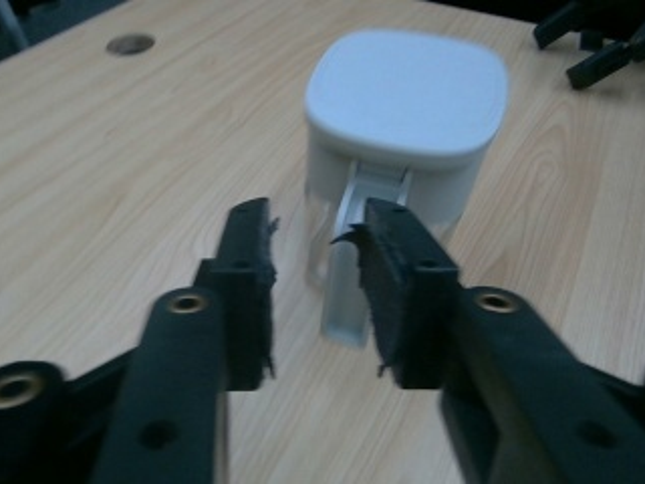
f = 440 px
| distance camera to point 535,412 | 2 inches |
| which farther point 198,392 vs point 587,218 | point 587,218 |
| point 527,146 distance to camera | 14 inches |
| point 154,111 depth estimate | 14 inches |
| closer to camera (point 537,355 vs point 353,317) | point 537,355 |
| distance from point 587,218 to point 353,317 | 8 inches |
